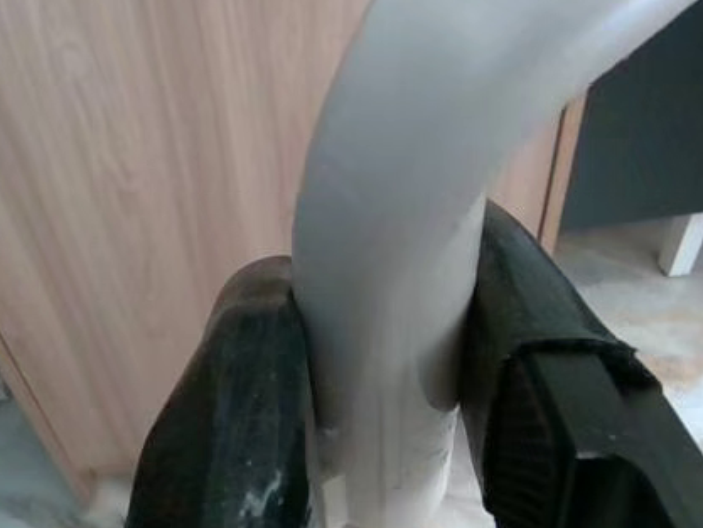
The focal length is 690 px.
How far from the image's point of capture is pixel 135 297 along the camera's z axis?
2.109ft

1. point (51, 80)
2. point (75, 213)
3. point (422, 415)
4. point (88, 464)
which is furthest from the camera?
point (88, 464)

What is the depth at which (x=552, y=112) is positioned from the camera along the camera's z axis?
2.84 inches

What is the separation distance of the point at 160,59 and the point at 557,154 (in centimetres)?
34.4

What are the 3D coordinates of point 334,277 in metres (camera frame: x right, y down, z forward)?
(-0.002, 0.001, 0.069)

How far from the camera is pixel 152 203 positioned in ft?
1.889

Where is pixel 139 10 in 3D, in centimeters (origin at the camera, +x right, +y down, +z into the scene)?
(-14.9, -17.7, 46.7)

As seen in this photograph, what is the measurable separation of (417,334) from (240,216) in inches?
21.36

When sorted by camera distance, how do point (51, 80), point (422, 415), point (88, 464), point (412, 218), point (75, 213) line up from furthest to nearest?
point (88, 464) > point (75, 213) > point (51, 80) > point (422, 415) > point (412, 218)

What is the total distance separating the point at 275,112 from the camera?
540 millimetres

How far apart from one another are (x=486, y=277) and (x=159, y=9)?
0.458 m

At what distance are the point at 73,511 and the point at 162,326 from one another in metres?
0.350

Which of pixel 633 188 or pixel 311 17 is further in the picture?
pixel 633 188

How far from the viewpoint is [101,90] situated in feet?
1.641

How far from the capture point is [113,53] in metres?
0.484

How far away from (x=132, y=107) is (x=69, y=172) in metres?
0.081

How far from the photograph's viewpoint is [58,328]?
648mm

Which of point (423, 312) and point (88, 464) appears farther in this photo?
point (88, 464)

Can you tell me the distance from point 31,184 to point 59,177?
24mm

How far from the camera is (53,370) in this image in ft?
2.249

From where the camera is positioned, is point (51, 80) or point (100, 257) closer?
point (51, 80)

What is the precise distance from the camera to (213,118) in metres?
0.534

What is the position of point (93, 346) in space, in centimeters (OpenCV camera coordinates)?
(-26.1, 8.3, 67.4)
